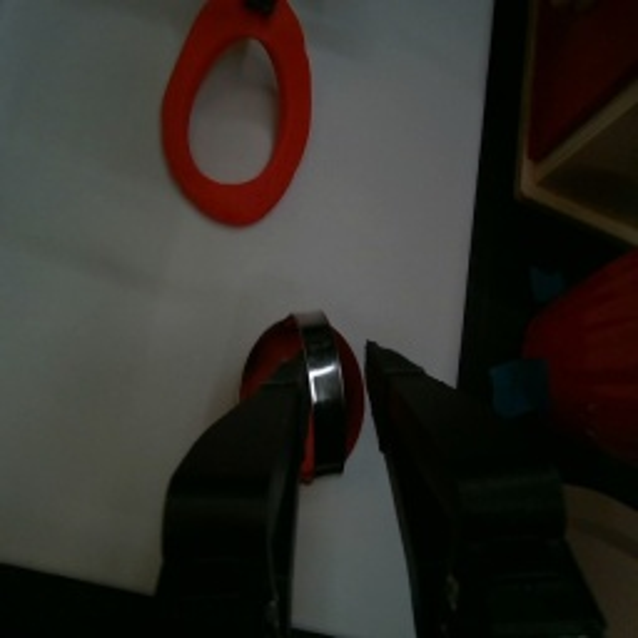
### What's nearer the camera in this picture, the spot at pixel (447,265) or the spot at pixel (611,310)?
Closer: the spot at pixel (611,310)

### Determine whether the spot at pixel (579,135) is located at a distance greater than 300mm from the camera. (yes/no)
no

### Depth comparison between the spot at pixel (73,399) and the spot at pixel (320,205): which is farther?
the spot at pixel (320,205)

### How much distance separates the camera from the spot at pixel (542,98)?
It's 240mm away.

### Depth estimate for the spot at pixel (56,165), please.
Roughly 186mm from the viewpoint.

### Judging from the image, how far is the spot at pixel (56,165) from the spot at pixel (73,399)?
Just about 85mm.

